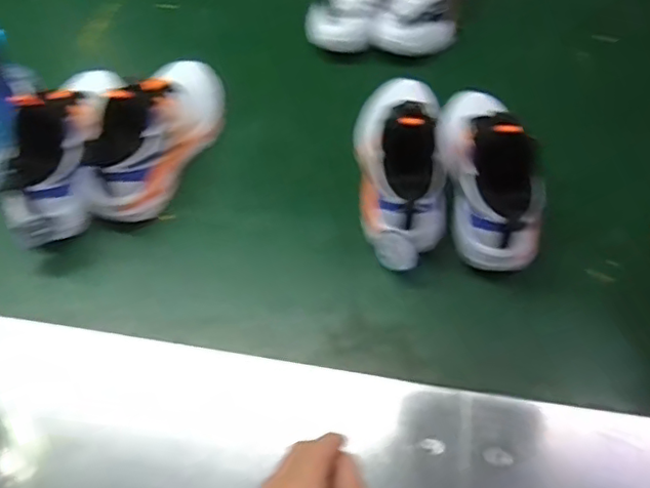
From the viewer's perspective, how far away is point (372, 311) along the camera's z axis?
0.64 meters

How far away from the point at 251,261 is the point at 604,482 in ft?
1.36

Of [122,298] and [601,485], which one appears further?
[122,298]

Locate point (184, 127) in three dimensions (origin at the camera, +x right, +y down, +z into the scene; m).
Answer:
(-0.172, -0.142, 0.748)

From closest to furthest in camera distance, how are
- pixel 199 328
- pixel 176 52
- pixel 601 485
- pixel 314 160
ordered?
pixel 601 485, pixel 199 328, pixel 314 160, pixel 176 52

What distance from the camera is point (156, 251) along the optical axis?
727 millimetres

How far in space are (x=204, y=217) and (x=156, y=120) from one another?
0.423 ft

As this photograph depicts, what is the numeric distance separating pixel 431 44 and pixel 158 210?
439 mm

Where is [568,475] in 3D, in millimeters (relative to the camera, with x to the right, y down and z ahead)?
(205, 195, 516)

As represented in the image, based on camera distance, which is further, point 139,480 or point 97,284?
point 97,284

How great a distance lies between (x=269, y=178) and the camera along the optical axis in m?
0.77

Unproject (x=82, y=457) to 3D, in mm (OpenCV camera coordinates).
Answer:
(-218, 192, 549)

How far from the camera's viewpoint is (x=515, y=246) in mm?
633

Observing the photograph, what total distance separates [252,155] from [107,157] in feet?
0.63

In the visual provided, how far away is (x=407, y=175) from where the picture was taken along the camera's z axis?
2.110ft

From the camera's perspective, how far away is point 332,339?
2.081ft

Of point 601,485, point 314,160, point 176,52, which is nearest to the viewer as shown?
point 601,485

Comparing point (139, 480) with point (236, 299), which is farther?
point (236, 299)

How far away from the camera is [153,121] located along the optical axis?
2.295 feet

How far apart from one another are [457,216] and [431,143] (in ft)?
0.28

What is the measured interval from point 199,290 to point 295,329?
0.13 meters

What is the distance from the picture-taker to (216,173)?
0.79 metres

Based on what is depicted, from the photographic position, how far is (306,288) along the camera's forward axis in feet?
2.22
